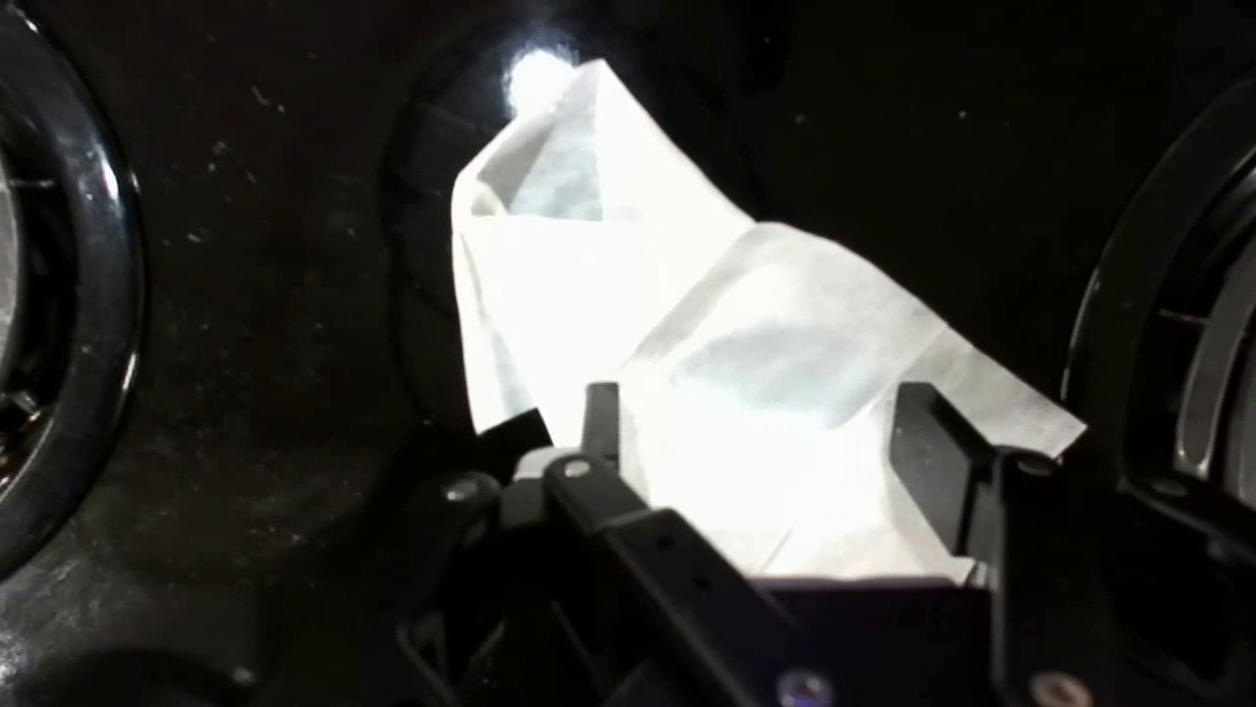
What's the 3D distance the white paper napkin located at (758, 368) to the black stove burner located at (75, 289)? about 171 mm
